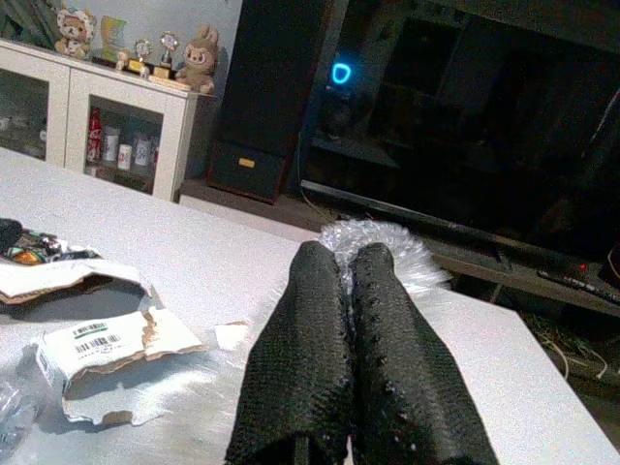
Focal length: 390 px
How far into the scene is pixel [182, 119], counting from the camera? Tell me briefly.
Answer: It's about 115.3 centimetres away.
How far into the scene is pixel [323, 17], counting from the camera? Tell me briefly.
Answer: It's about 107.7 centimetres away.
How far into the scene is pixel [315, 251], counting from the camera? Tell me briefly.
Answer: It's about 9.4 centimetres away.
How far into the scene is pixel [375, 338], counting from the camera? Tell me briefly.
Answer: It's about 6.5 centimetres away.
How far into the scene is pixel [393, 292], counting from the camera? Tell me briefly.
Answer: It's about 7.5 centimetres away.
